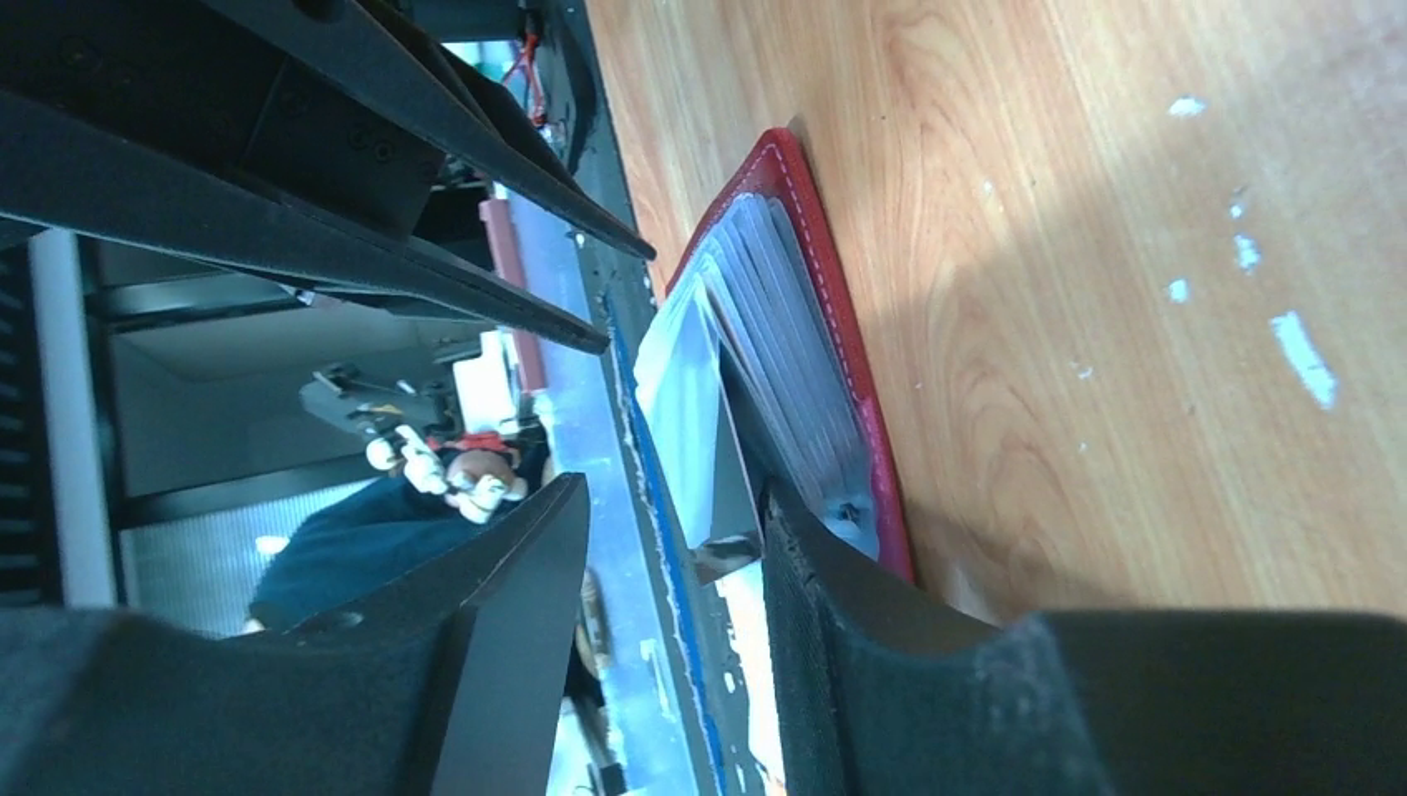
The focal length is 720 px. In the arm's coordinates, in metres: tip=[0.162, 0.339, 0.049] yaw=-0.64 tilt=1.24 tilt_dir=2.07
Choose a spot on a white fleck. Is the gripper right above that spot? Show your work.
White fleck: pixel (1316, 377)
Where the gripper would land: (740, 473)
Error right in the image ≈ 0.085 m
Error up in the image ≈ 0.056 m
Image right, in the arm's axes = (cos(yaw), sin(yaw)) = (cos(-0.64), sin(-0.64)) = (0.802, -0.597)
Image up, in the arm's axes = (-sin(yaw), cos(yaw)) = (0.597, 0.802)
Move = error right × image right + error up × image up = 0.085 × (0.802, -0.597) + 0.056 × (0.597, 0.802) = (0.102, -0.006) m
Goal = tip + move = (0.162, 0.339) + (0.102, -0.006) = (0.264, 0.333) m
Length of the move = √(0.102² + (-0.006)²) = 0.102 m
Lined up (within 0.02 m)? 0.102 ≥ 0.02, so no
